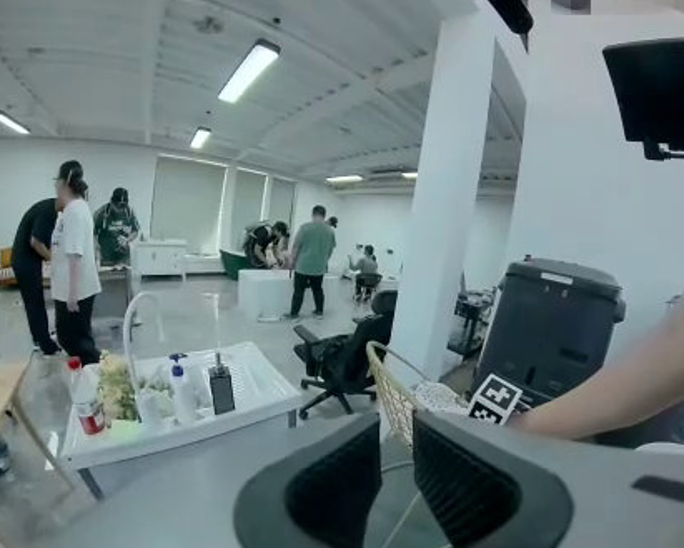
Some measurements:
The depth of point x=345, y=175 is 5.32 meters.
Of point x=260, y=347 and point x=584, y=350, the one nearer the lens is point x=584, y=350.
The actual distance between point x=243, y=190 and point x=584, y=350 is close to 6.38 meters.
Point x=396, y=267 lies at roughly 4.83 meters from the camera.
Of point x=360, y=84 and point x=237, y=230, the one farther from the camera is point x=237, y=230.
